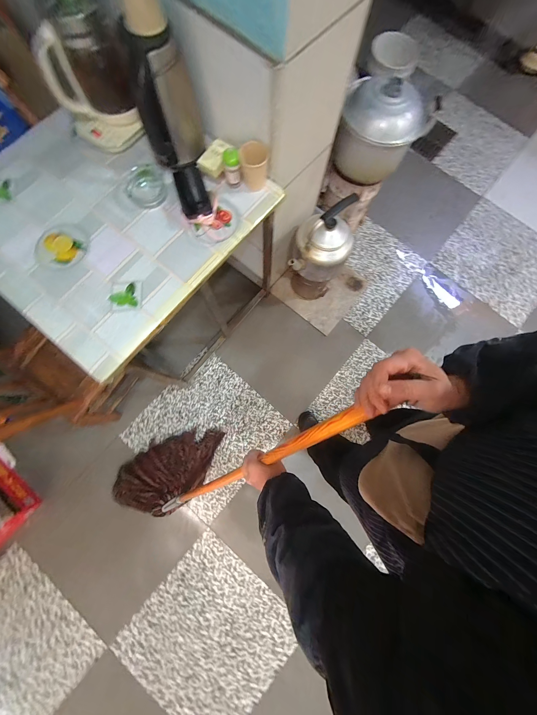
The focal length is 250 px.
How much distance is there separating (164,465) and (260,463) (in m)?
0.769

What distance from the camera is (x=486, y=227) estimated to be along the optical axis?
4.633ft

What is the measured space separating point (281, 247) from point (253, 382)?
26.88 inches

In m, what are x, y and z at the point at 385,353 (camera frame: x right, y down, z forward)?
(0.598, -0.020, 1.267)

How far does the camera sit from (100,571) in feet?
3.709

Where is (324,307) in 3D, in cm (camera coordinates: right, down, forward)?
(29.2, -26.0, 129.9)

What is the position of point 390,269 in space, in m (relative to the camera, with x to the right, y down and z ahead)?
(0.668, -0.481, 1.359)

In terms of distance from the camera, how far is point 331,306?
1305 millimetres

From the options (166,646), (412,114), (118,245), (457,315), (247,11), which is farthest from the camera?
(457,315)

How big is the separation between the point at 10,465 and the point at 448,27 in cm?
354.0

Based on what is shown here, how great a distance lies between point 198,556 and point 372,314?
55.33 inches

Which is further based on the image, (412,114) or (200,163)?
(412,114)

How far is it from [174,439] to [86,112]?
1.131m

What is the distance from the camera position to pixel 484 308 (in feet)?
4.373

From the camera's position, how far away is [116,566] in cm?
117.6

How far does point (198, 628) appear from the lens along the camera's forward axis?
1.026 metres

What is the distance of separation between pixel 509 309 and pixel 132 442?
2.031 m

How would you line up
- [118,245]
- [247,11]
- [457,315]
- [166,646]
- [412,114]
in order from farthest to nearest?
[457,315]
[166,646]
[412,114]
[118,245]
[247,11]

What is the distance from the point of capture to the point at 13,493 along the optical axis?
42.00 inches

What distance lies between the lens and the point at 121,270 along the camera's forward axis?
631mm

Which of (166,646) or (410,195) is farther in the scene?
(410,195)

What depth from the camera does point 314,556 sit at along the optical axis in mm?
297
